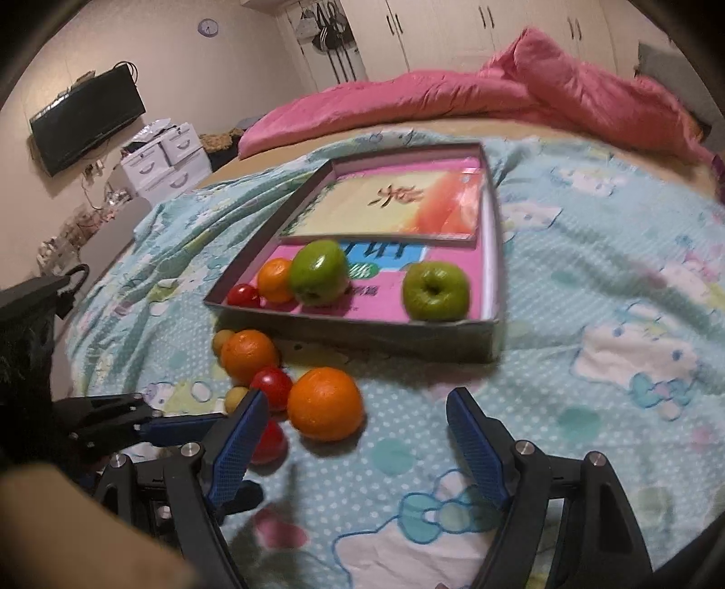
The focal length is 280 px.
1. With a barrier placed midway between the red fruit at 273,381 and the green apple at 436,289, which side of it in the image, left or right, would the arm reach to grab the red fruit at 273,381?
left
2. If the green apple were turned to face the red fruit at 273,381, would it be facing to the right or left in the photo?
left
